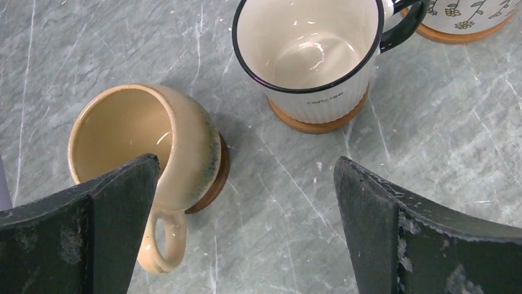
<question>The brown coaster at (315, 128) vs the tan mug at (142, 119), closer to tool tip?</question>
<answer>the brown coaster</answer>
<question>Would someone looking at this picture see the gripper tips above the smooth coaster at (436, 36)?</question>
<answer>no</answer>
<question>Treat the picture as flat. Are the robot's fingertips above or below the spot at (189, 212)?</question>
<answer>above</answer>
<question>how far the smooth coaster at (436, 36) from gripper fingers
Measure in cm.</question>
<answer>roughly 21.0 centimeters</answer>
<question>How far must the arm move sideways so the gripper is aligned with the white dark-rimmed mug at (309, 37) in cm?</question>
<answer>right 4.7 centimeters</answer>
